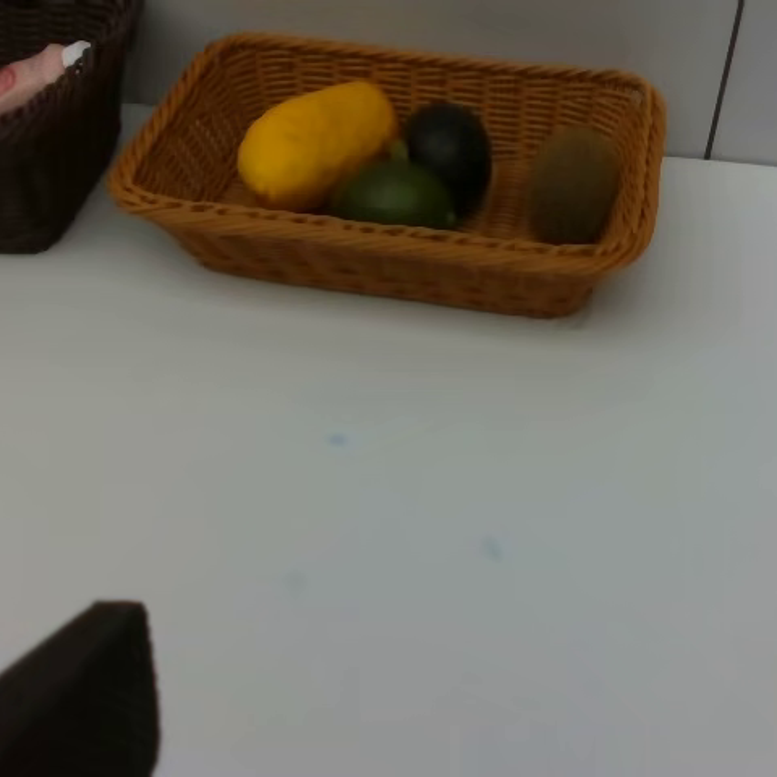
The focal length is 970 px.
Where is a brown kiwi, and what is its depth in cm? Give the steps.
Pixel: (577, 170)
Opposite edges: (530, 185), (617, 185)
Apparent size = 617 - 530 = 87 px
Actual size: about 5.1 cm
Depth = focal length * actual size / apparent size = 970 * 5.1 / 87 = 56.9 cm
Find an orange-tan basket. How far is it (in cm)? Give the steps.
Pixel: (174, 178)
Opposite edges: (128, 146), (656, 202)
Apparent size = sqrt((656 - 128)^2 + (202 - 146)^2) = 531 px
Actual size: about 29.7 cm
Depth = focal length * actual size / apparent size = 970 * 29.7 / 531 = 54.3 cm
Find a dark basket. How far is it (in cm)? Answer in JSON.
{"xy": [21, 169], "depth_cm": 54.0}
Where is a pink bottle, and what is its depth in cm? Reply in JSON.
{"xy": [4, 89], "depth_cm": 60.8}
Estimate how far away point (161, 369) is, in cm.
52.5
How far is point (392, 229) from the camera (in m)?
0.506
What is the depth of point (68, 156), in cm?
58.3
